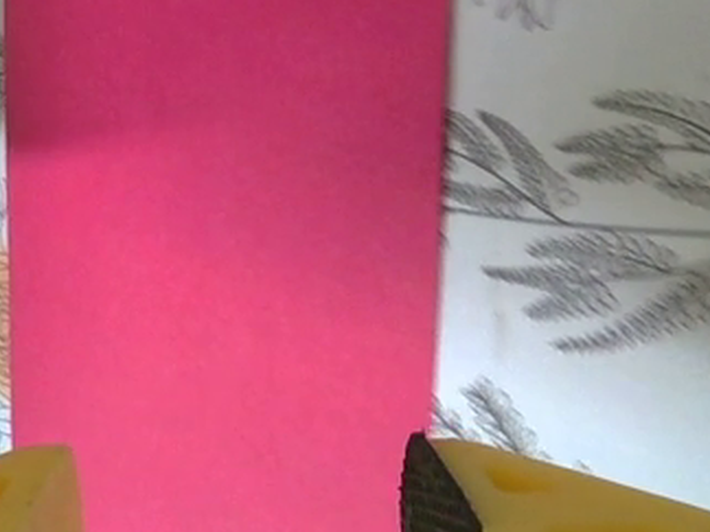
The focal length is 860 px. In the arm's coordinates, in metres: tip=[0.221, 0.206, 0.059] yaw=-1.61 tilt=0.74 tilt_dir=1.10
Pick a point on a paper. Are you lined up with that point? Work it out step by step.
Paper: at (231, 66)
Spot straight below the gripper: (452, 342)
Gap right in the picture ≈ -0.042 m
Gap up in the picture ≈ 0.041 m
Picture right, in the arm's axes = (cos(yaw), sin(yaw)) = (cos(-1.61), sin(-1.61)) = (-0.039, -0.999)
Picture up, in the arm's axes = (-sin(yaw), cos(yaw)) = (0.999, -0.039)
Move = gap right × picture right + gap up × picture up = -0.042 × (-0.039, -0.999) + 0.041 × (0.999, -0.039) = (0.043, 0.040) m
Target = tip + move = (0.221, 0.206) + (0.043, 0.040) = (0.264, 0.246) m
Distance to move = √(0.043² + 0.040²) = 0.059 m
Lined up (within 0.02 m)? 0.059 ≥ 0.02, so no
